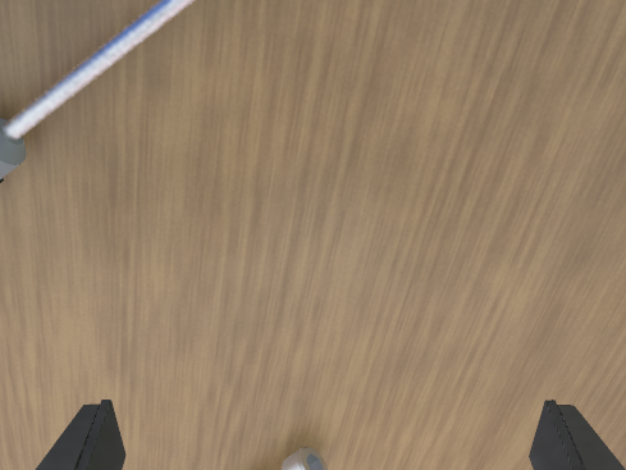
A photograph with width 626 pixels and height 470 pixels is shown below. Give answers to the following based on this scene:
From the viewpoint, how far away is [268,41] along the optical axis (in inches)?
4.90

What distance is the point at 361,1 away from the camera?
0.396 feet

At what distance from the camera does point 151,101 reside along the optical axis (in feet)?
0.43

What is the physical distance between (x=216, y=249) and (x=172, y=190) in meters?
0.02

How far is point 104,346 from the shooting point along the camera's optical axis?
16.8 cm

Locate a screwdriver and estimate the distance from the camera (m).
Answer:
(3, 140), 0.125 m

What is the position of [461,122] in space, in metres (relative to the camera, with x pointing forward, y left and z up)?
(0.134, -0.031, 0.024)

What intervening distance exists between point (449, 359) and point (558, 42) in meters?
0.09

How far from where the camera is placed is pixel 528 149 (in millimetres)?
137

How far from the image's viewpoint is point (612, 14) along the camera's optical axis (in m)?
0.12

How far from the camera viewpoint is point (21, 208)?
5.69 inches

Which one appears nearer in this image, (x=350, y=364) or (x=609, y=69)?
(x=609, y=69)

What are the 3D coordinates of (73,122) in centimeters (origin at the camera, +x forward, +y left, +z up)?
(13.3, 5.1, 2.4)

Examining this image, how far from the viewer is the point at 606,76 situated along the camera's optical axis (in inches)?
5.07

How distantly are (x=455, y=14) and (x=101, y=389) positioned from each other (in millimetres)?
134

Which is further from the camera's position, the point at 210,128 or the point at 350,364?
the point at 350,364

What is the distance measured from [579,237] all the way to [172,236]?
0.10 meters
